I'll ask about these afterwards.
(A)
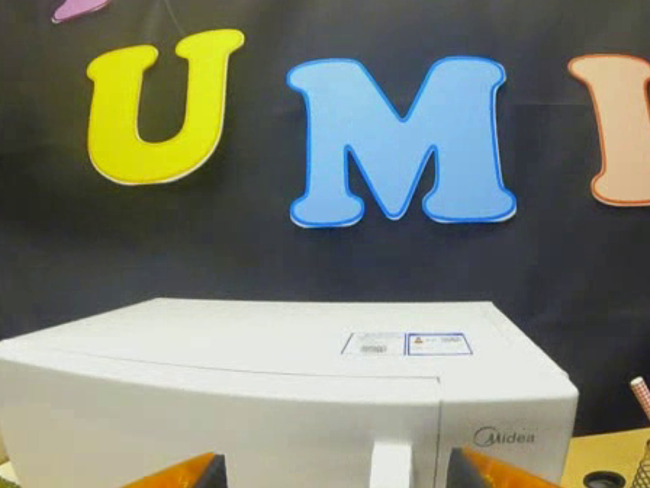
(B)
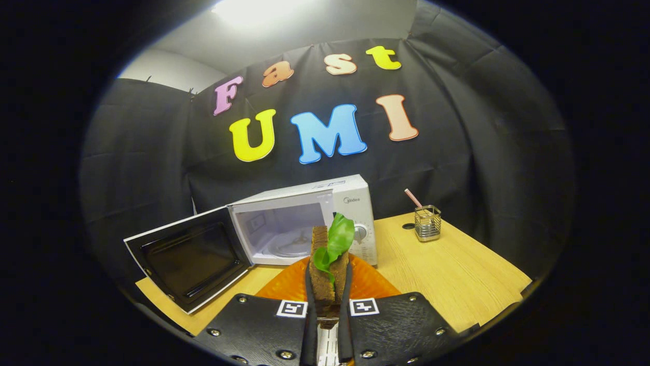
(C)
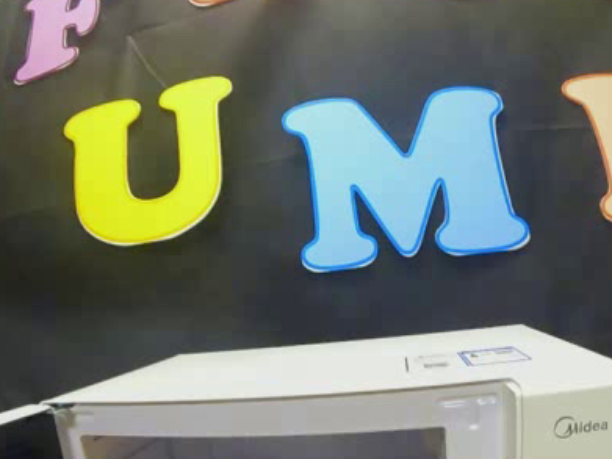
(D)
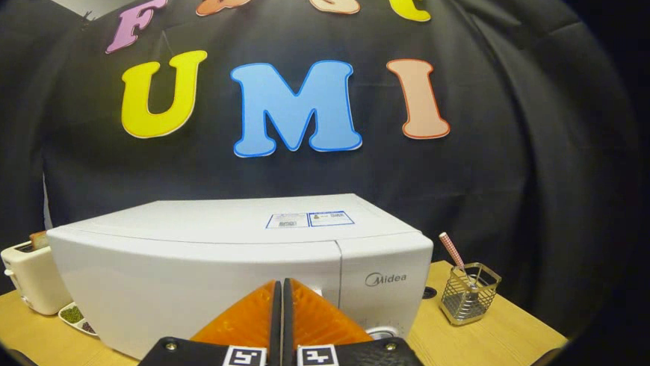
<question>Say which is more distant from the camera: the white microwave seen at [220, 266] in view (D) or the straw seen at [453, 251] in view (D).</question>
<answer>the straw</answer>
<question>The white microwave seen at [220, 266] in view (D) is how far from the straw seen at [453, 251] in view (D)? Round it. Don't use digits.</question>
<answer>thirty-seven centimetres</answer>
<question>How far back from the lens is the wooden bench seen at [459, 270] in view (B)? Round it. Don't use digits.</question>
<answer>twenty-three centimetres</answer>
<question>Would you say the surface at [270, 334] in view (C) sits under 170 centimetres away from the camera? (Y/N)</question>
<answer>Y</answer>
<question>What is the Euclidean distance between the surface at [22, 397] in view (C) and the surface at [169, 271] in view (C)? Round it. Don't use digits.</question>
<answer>thirty-nine centimetres</answer>
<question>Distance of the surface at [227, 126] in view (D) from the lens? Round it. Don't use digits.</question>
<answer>fifty-seven centimetres</answer>
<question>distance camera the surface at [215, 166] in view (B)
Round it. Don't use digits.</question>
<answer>eighty-nine centimetres</answer>
